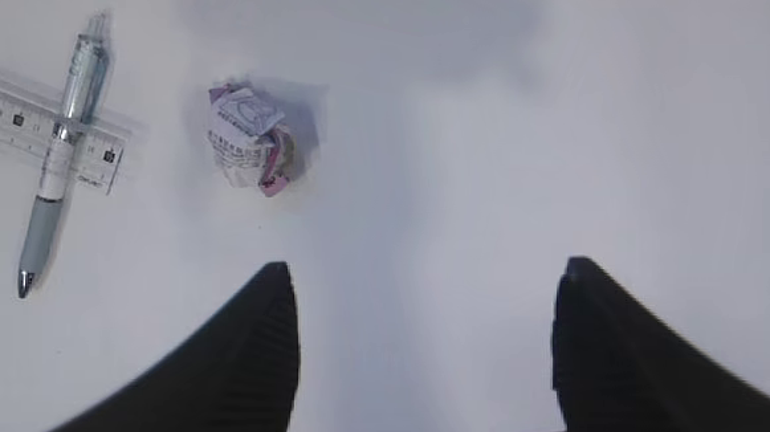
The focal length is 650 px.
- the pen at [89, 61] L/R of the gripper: left
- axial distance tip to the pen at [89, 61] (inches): 8.4
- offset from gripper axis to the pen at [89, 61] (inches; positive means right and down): -6.2, 1.0
